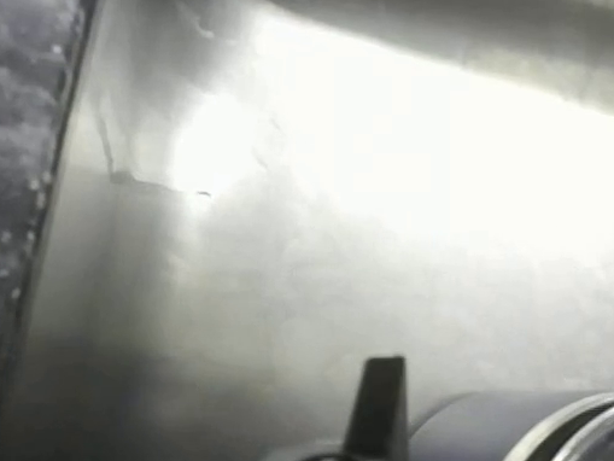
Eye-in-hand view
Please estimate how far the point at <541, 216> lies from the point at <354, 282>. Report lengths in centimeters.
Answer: 7.0 centimetres
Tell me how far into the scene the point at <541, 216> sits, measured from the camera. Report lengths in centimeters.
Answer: 30.1 centimetres
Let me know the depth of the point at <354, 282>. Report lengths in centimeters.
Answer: 29.0 centimetres
